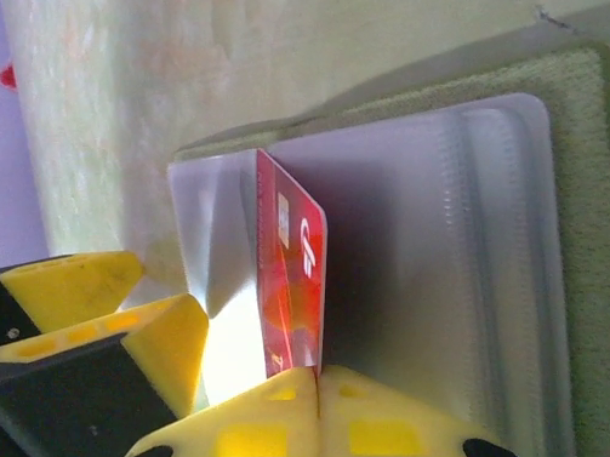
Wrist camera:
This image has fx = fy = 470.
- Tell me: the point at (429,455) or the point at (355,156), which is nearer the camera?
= point at (429,455)
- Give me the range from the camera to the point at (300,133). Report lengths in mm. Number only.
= 123
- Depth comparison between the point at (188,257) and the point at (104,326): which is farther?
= point at (188,257)
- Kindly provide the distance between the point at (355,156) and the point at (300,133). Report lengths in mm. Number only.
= 26
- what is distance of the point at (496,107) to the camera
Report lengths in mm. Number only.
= 76
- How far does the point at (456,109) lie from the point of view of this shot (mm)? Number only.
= 83
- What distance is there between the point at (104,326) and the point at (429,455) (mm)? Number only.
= 114
